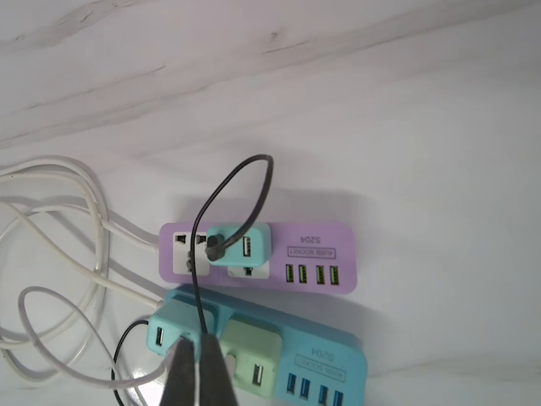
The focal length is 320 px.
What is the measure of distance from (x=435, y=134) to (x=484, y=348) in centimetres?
14.4

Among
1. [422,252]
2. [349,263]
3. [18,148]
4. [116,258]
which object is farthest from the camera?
[18,148]

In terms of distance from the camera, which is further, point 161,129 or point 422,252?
point 161,129

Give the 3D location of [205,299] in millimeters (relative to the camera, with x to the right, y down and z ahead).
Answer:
(-56, 74, 264)

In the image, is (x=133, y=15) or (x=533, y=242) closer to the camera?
(x=533, y=242)

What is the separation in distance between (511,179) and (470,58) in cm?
8.9

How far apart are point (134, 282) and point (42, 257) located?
125 mm

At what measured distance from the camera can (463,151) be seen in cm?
28.0

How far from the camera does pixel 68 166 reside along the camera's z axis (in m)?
0.319

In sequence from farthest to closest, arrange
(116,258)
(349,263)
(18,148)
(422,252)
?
(18,148) > (116,258) > (422,252) > (349,263)

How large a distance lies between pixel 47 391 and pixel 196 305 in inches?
8.82

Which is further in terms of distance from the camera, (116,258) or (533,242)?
(116,258)

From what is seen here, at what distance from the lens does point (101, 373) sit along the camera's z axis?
11.90 inches

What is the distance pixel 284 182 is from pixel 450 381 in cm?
17.3

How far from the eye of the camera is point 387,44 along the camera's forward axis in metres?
0.292

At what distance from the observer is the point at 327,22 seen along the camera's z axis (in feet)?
0.982

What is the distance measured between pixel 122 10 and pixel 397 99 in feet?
0.986

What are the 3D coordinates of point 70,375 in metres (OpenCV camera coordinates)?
(-0.205, 0.168, 0.299)

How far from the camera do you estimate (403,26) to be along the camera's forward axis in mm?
291

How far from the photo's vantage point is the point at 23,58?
0.345m

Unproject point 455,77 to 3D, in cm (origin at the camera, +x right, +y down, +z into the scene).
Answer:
(13.6, -9.1, 28.4)

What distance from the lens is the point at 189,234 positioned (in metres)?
0.271

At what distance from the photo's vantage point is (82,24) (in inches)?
13.22
